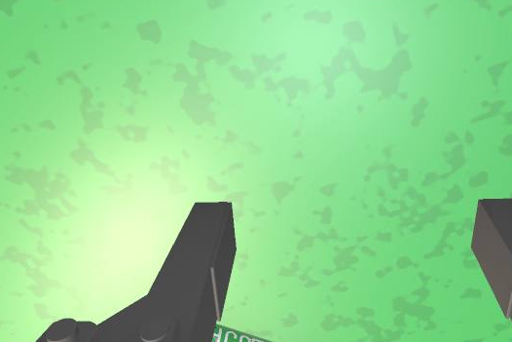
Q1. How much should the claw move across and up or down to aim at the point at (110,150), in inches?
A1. left by 2.6, then up by 0.4

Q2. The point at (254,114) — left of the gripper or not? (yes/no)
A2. Yes.

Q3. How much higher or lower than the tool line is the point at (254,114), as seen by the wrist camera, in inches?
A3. up by 0.9

